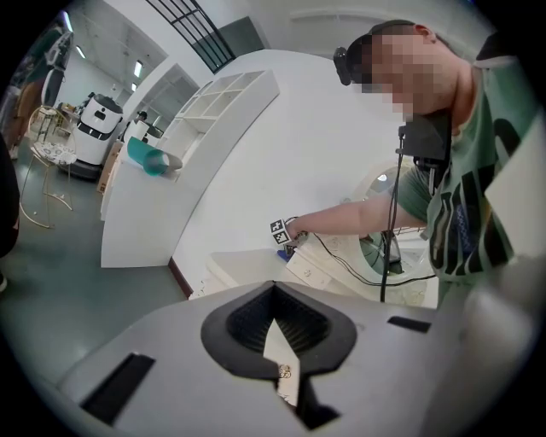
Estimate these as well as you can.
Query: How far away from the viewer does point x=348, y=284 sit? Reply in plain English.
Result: The z-distance from the camera to point x=348, y=284 is 45.0 cm.
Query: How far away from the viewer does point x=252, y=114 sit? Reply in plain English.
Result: The z-distance from the camera to point x=252, y=114 is 88.4 cm.
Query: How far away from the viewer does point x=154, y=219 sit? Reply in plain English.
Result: The z-distance from the camera to point x=154, y=219 is 72.8 cm.
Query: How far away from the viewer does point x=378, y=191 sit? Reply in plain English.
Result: The z-distance from the camera to point x=378, y=191 is 55.8 cm.
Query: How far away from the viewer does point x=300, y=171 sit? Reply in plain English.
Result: The z-distance from the camera to point x=300, y=171 is 69.2 cm.
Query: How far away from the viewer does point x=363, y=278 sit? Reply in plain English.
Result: The z-distance from the camera to point x=363, y=278 is 47.9 cm.
